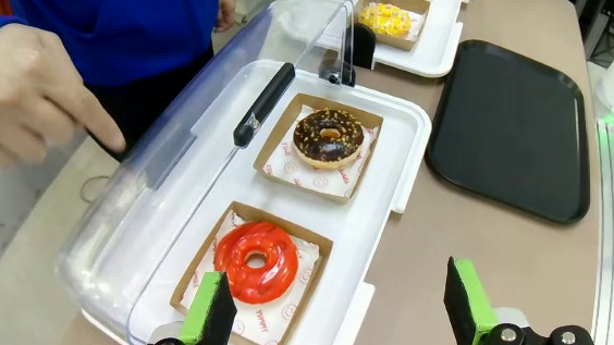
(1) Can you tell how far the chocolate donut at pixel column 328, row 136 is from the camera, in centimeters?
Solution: About 52.0 centimeters.
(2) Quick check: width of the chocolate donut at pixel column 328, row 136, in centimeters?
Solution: About 9.1 centimeters.
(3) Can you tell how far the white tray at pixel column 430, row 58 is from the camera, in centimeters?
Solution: About 65.4 centimeters.
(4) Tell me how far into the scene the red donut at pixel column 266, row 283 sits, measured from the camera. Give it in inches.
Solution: About 15.4 inches.
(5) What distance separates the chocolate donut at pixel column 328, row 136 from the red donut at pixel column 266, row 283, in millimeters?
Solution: About 214 millimeters.
